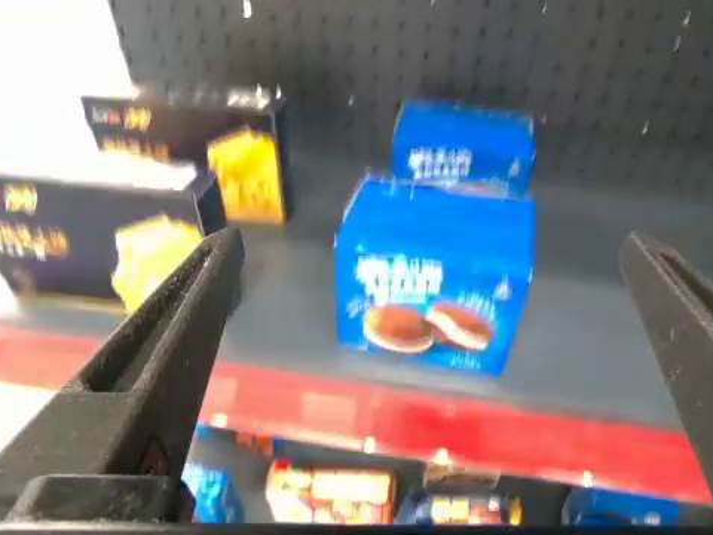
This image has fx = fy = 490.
the blue box at x=434, y=245 width, estimated:
108 millimeters.
